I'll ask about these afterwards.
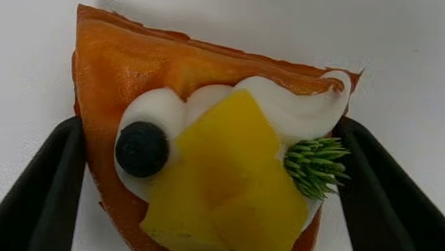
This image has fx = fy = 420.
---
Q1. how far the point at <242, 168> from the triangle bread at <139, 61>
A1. Looks like 1.7 inches.

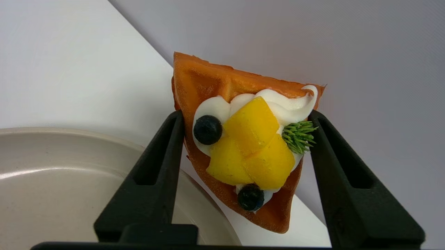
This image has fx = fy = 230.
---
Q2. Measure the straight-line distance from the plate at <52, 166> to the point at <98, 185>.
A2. About 1.2 inches.

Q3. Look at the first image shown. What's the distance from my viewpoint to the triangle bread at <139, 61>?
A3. 4.6 inches or so.

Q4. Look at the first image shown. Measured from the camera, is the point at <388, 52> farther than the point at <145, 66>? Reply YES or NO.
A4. YES

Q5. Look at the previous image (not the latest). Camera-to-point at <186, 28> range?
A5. About 6.7 inches from the camera.

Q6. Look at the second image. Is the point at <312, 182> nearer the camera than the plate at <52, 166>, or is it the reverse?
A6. The closer one is the plate at <52, 166>.

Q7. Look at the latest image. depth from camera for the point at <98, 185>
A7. Roughly 5.5 inches.

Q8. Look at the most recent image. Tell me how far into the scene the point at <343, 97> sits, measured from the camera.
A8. That's 6.3 inches.

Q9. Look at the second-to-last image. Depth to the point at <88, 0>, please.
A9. 6.4 inches from the camera.

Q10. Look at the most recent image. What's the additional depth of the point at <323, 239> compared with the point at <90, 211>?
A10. 2.6 inches, approximately.

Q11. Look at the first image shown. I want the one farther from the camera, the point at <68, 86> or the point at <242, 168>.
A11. The point at <68, 86> sits farther back.

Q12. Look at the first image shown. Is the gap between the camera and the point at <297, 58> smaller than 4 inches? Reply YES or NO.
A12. NO

